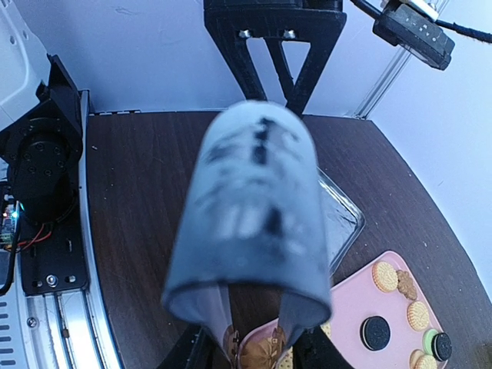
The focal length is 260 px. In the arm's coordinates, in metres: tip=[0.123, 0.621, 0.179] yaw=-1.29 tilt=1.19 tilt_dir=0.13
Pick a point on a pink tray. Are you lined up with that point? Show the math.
Pink tray: pixel (357, 300)
Where the gripper would land if it went straight down: (194, 352)
Offset right in the picture ≈ 0.200 m
Offset up in the picture ≈ 0.067 m
Picture right, in the arm's axes = (cos(yaw), sin(yaw)) = (cos(-1.29), sin(-1.29)) = (0.277, -0.961)
Picture up, in the arm's axes = (-sin(yaw), cos(yaw)) = (0.961, 0.277)
Move = offset right · picture right + offset up · picture up = 0.200 · (0.277, -0.961) + 0.067 · (0.961, 0.277) = (0.120, -0.174) m
New position = tip + move = (0.123, 0.621) + (0.120, -0.174) = (0.243, 0.447) m
Distance to move = √(0.120² + (-0.174)²) = 0.211 m
Lined up (within 0.02 m)? 0.211 ≥ 0.02, so no
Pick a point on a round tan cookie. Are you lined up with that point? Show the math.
Round tan cookie: pixel (385, 277)
Where the gripper would land if it went straight down: (194, 352)
Offset right in the picture ≈ 0.255 m
Offset up in the picture ≈ 0.098 m
Picture right, in the arm's axes = (cos(yaw), sin(yaw)) = (cos(-1.29), sin(-1.29)) = (0.277, -0.961)
Picture up, in the arm's axes = (-sin(yaw), cos(yaw)) = (0.961, 0.277)
Move = offset right · picture right + offset up · picture up = 0.255 · (0.277, -0.961) + 0.098 · (0.961, 0.277) = (0.165, -0.218) m
New position = tip + move = (0.123, 0.621) + (0.165, -0.218) = (0.288, 0.403) m
Distance to move = √(0.165² + (-0.218)²) = 0.273 m
Lined up (within 0.02 m)? 0.273 ≥ 0.02, so no
